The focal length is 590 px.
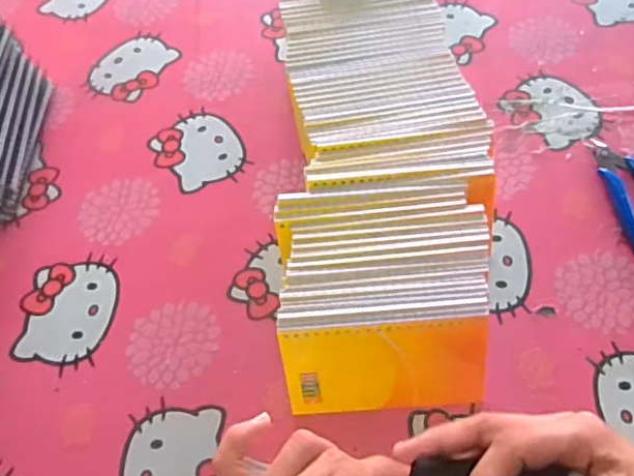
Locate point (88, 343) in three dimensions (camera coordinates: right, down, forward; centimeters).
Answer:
(-16.7, 7.5, 46.8)

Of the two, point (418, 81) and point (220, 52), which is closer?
point (418, 81)

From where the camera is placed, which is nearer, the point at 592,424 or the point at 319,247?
the point at 592,424

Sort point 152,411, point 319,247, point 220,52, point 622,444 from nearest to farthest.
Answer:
1. point 622,444
2. point 319,247
3. point 152,411
4. point 220,52

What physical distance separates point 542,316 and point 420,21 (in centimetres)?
25.5

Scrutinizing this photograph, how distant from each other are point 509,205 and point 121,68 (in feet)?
1.296

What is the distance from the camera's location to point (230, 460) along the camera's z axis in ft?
1.077

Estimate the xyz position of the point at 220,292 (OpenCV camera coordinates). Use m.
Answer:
(-0.072, 0.040, 0.471)

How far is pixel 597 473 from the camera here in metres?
0.271

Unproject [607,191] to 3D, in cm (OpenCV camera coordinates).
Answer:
(23.5, -3.7, 46.0)

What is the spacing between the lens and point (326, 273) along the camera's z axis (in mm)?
389

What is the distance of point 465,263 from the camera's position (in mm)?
384

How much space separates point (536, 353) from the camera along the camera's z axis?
0.421m

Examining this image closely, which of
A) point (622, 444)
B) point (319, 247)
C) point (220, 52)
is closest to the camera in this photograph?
point (622, 444)

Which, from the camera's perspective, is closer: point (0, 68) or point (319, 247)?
point (319, 247)

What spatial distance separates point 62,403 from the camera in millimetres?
450

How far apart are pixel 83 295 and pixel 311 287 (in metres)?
0.203

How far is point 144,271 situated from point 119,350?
2.42 inches

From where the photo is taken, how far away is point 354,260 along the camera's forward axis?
39.2 cm

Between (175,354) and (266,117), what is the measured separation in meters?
0.220

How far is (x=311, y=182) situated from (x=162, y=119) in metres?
0.208

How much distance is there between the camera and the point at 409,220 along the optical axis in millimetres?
400

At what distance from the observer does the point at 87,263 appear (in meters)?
0.498
